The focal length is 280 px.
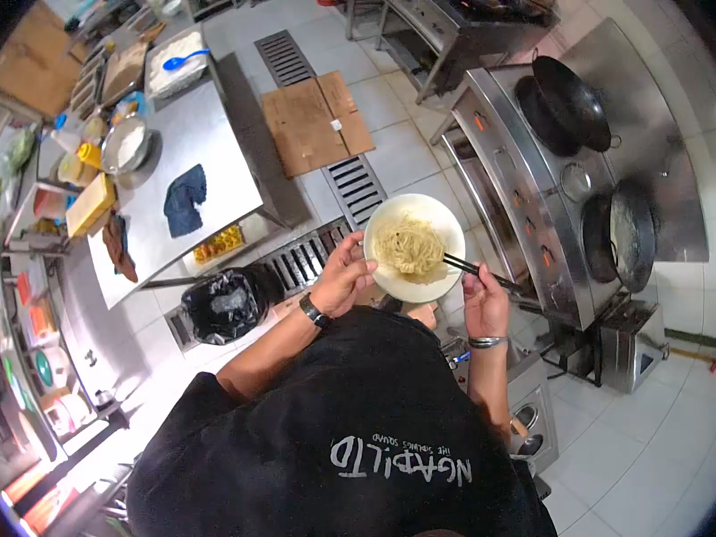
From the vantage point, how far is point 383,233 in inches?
17.36

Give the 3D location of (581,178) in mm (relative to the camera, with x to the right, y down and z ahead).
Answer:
(922, -377, 815)

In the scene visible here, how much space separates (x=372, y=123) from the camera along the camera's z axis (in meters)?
1.438

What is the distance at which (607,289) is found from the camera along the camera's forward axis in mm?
845

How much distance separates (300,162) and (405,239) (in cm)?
121.2

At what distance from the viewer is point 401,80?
1.430 metres

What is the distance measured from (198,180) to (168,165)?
0.141 meters

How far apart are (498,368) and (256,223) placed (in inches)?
48.32

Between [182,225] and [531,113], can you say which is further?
[531,113]

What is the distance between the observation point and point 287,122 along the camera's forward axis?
54.79 inches

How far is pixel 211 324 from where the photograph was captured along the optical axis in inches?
43.49

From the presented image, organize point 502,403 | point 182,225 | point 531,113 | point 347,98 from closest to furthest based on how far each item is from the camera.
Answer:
1. point 502,403
2. point 182,225
3. point 531,113
4. point 347,98

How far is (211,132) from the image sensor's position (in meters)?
0.679

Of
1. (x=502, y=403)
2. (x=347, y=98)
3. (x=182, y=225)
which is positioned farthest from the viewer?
(x=347, y=98)

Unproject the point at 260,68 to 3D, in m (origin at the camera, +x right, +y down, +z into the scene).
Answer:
(-0.609, -1.244, 1.299)

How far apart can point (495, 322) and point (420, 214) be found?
0.217 metres

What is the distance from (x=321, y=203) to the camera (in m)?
1.448

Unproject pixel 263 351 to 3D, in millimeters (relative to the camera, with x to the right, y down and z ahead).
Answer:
(-150, 131, 404)

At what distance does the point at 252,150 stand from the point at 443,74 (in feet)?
3.761

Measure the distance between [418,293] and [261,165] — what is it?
1.319 meters

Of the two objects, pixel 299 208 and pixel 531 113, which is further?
pixel 299 208

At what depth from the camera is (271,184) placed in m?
1.423
